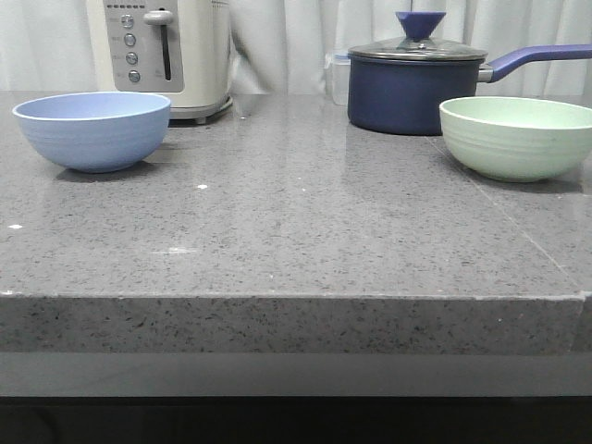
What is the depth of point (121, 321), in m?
0.250
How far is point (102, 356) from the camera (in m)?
0.282
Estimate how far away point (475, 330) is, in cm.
25.0
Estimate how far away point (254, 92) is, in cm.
88.9
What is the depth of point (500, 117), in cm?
46.5
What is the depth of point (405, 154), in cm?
54.9
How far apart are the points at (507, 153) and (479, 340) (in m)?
0.175
